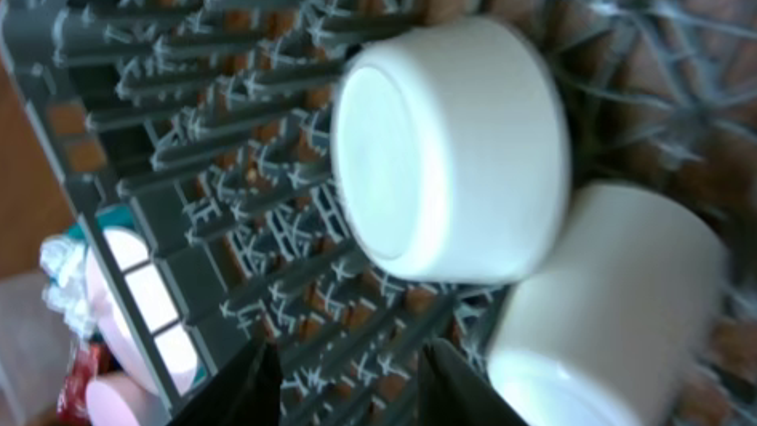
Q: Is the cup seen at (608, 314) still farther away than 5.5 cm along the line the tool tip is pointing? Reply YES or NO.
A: YES
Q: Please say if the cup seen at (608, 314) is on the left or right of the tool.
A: Right
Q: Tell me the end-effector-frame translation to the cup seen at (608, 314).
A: Right: 9.1 cm, down: 4.7 cm and forward: 7.2 cm
